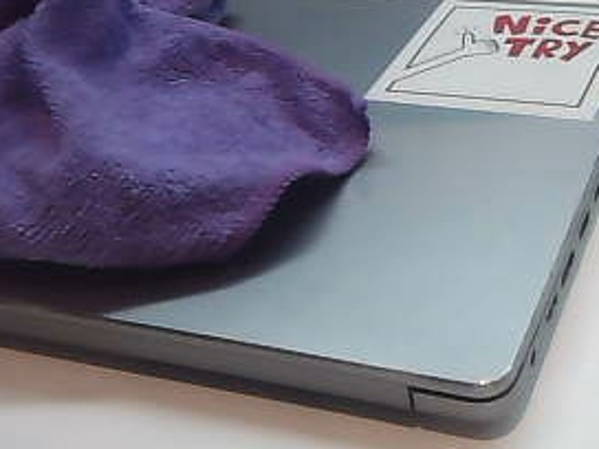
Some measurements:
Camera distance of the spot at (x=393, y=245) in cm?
around 30.8 cm
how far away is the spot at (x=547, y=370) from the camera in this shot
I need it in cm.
around 28.1 cm
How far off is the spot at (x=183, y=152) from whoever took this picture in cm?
around 32.5 cm
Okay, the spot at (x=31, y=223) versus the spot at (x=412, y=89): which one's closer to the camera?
the spot at (x=31, y=223)
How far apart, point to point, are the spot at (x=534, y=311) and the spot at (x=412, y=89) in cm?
around 13.6 cm
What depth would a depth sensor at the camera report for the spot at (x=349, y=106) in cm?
around 34.9 cm
